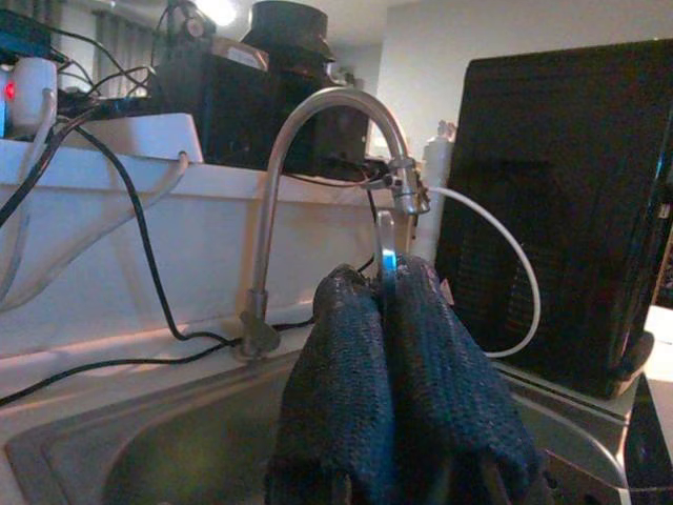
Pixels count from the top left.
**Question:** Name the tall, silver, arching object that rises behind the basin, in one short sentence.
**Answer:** It is a faucet.

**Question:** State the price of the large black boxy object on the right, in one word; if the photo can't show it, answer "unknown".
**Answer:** Unknown

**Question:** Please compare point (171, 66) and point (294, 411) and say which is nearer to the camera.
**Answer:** point (294, 411)

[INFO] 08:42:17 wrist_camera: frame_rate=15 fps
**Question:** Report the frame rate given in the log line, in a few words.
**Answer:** 15 fps

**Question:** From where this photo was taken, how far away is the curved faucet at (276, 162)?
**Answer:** 49.8 cm

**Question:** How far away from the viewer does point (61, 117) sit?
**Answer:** 40.5 cm

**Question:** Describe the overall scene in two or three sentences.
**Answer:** A metal sink with a tall tap sits in front of a white ledge crowded with cables and dark equipment. A large black boxy object stands to the right, and two dark, textured gripper fingers reach up from the bottom of the view. The background shows a pale wall and a bright light.

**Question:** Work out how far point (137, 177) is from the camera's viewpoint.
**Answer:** 41.3 cm

